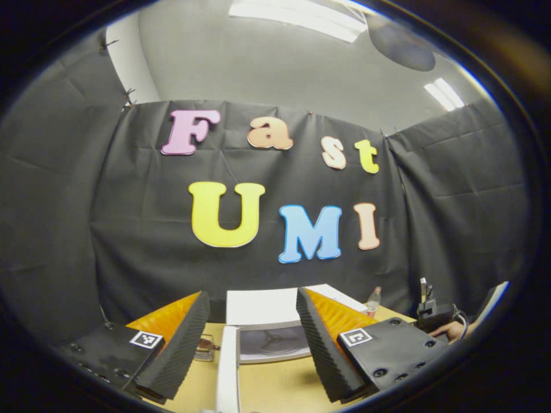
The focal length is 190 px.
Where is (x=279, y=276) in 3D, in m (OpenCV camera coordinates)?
(0.026, 0.381, 0.830)

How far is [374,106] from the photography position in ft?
6.827

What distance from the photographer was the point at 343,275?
3.087 ft

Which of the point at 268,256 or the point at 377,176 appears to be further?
the point at 377,176

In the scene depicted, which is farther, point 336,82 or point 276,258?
point 336,82

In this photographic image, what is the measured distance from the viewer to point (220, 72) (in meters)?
1.720

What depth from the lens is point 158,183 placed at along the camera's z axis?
73.5cm

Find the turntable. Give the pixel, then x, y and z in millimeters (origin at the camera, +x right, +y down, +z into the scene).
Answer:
[276, 341], at (29, 614, 552)

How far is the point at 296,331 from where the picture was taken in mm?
622

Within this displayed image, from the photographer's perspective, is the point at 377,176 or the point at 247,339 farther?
the point at 377,176

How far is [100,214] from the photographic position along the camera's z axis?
0.564 m

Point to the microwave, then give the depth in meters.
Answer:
(261,303), 0.527 meters

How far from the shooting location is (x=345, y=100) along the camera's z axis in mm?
2098

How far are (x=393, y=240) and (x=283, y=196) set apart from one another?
0.836 metres

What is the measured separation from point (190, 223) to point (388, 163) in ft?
4.734

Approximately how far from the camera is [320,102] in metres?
2.181

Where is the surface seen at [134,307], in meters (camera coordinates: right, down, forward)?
(-0.642, 0.551, 0.541)

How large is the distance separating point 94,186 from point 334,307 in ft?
3.357

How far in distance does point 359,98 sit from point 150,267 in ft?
10.180
